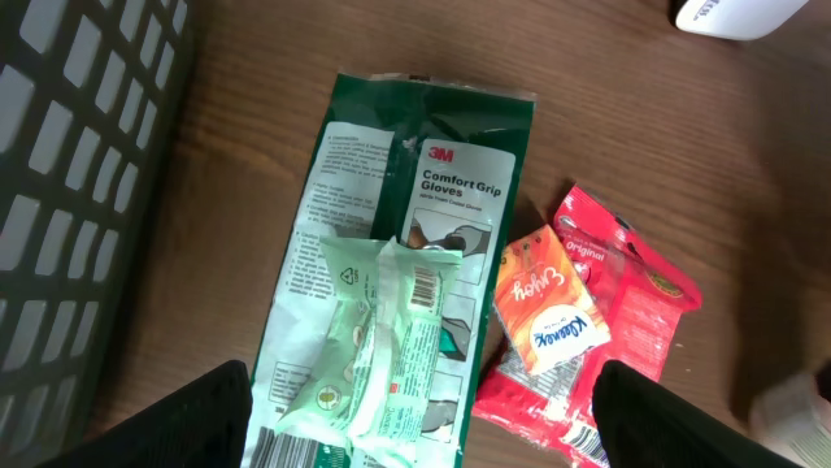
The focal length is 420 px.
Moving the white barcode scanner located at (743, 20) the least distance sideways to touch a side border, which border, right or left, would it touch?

Right

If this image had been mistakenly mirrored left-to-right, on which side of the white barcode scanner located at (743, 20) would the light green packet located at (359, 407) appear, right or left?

Right

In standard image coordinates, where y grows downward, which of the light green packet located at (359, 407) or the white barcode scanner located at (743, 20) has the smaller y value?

The white barcode scanner

